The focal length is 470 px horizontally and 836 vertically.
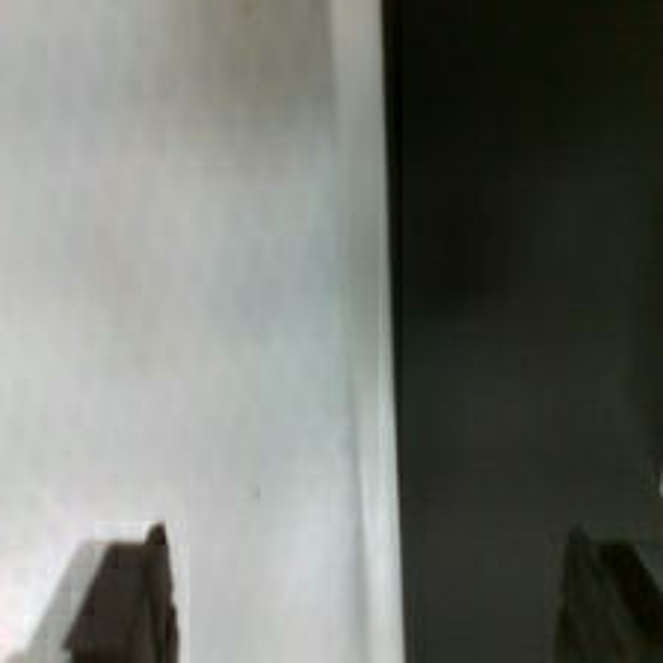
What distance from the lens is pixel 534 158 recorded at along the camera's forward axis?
0.346 ft

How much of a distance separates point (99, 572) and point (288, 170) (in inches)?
2.50

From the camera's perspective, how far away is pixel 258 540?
12.1 cm

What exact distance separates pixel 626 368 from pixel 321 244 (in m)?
0.078

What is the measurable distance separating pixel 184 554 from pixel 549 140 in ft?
0.342

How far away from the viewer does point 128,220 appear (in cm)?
10.4

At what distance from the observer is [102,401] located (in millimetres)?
112

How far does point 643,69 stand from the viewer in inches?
4.04

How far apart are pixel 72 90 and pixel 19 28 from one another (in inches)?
0.46

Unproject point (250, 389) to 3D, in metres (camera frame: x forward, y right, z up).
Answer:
(0.113, -0.021, -0.009)

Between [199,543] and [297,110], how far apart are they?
2.61 inches

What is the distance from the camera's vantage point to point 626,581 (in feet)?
0.315

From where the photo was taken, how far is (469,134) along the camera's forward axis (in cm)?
10.4

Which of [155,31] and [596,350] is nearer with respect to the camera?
[155,31]

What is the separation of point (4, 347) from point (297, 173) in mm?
71

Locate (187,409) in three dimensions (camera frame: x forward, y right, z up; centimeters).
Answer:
(11.3, -3.6, -1.1)

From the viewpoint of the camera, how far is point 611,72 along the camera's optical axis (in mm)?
102

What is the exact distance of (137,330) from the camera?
0.109 metres

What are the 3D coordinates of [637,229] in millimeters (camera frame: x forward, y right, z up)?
(110, 71, 13)
